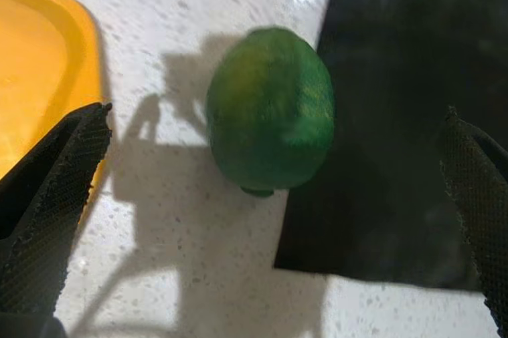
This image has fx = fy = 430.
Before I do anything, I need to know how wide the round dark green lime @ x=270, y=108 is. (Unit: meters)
0.063 meters
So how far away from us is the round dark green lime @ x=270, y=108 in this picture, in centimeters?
19.4 centimeters
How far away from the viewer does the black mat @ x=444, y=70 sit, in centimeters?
29.2 centimeters
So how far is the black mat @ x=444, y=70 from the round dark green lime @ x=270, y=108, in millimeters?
165 millimeters
